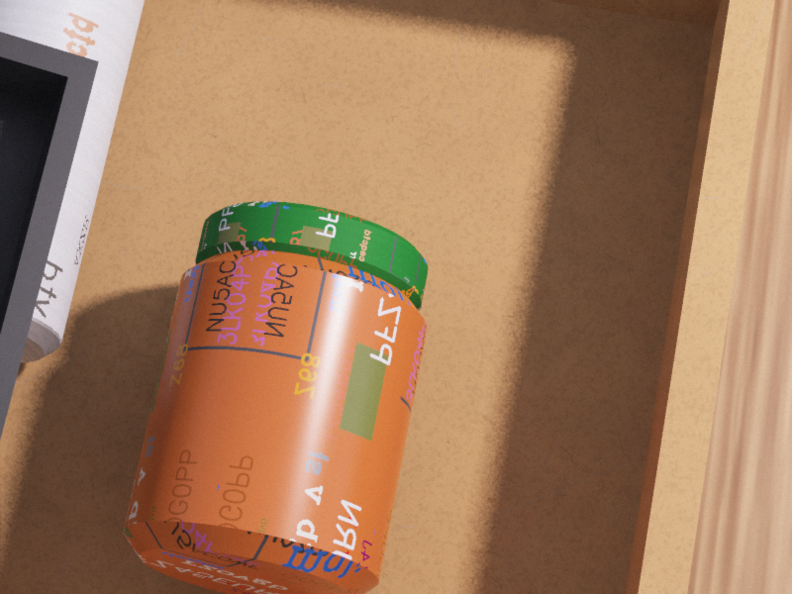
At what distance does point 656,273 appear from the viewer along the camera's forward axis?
0.711 meters

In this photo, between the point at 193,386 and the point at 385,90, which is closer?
the point at 193,386

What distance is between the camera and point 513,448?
0.694 metres

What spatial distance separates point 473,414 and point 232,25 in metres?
0.152

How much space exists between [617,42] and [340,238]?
0.143 m

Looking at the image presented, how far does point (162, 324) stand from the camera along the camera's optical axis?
2.326ft

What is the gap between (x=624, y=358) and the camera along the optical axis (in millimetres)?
702

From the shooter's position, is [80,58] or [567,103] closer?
[80,58]

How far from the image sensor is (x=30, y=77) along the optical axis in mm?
655

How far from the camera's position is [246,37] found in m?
0.739

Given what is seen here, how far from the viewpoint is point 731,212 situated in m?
0.640

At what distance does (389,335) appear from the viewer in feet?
2.110

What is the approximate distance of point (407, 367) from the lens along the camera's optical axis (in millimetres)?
650

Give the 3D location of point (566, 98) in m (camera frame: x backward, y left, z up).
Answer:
(-0.730, -0.055, 0.063)

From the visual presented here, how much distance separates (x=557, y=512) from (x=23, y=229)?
0.180 metres

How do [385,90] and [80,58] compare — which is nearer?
[80,58]

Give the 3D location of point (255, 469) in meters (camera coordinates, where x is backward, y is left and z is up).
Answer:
(-0.618, 0.038, -0.047)

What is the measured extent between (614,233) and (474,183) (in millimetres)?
47

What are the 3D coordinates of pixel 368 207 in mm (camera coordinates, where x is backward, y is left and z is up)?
(-720, 9, 28)

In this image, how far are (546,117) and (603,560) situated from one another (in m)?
0.144

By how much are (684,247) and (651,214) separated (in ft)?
0.131
